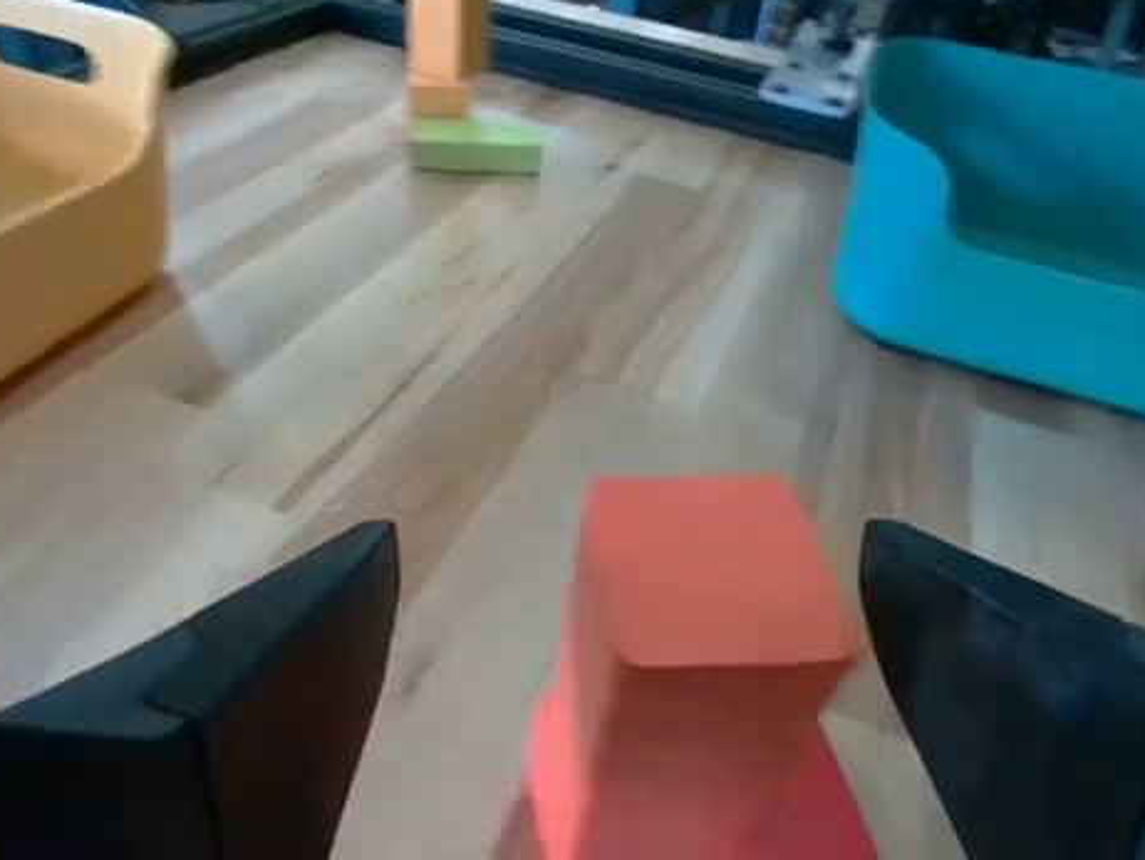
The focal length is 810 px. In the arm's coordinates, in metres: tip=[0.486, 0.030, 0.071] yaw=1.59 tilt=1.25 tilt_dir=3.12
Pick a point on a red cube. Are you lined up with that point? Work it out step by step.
Red cube: at (710, 591)
Spot straight below the gripper: (639, 560)
Error right in the picture: about 0.007 m
Error up in the picture: about -0.011 m
Picture right, in the arm's axes = (cos(yaw), sin(yaw)) = (cos(1.59), sin(1.59)) = (-0.019, 1.000)
Picture up, in the arm's axes = (-sin(yaw), cos(yaw)) = (-1.000, -0.019)
Move = error right * picture right + error up * picture up = 0.007 * (-0.019, 1.000) + (-0.011) * (-1.000, -0.019) = (0.011, 0.007) m
New position = tip + move = (0.486, 0.030) + (0.011, 0.007) = (0.497, 0.037) m
Length of the move = sqrt(0.011^2 + 0.007^2) = 0.013 m
Lined up (within 0.02 m)? 0.013 < 0.02, so yes
